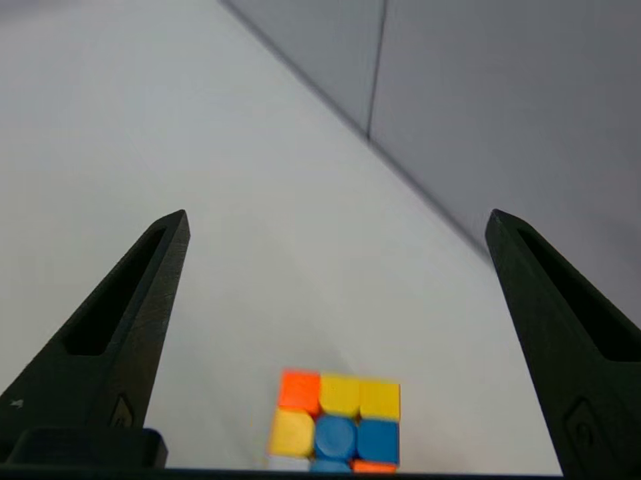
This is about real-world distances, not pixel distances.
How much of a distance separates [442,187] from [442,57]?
102 mm

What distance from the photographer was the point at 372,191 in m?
0.386

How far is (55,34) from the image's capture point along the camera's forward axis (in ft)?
1.899

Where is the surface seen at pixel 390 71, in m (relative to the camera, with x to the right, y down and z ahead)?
(0.057, -0.138, 0.357)

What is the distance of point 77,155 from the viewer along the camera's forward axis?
1.340 ft

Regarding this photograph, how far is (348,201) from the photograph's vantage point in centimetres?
37.5

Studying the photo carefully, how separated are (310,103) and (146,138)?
17.9 centimetres

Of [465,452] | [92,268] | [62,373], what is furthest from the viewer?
[92,268]

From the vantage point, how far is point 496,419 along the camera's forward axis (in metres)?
0.258

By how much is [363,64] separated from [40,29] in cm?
50.2

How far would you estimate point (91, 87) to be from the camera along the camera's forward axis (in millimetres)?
490

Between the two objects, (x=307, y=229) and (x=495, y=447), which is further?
(x=307, y=229)

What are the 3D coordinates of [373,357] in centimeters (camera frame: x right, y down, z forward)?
(3.4, 7.6, 27.9)

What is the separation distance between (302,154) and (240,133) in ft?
0.241

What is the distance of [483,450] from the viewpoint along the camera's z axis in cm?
24.7

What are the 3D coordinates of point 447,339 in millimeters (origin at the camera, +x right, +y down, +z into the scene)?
(84, 66, 291)

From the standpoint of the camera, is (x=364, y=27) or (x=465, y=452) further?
(x=364, y=27)

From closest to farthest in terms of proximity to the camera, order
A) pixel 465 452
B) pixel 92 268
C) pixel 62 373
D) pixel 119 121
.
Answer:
1. pixel 62 373
2. pixel 465 452
3. pixel 92 268
4. pixel 119 121

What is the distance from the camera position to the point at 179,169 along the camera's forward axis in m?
0.401

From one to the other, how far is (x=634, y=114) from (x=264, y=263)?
23.9 centimetres

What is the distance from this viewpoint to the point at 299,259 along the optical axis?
0.333 m

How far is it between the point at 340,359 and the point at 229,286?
0.318 ft

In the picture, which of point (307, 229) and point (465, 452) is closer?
point (465, 452)
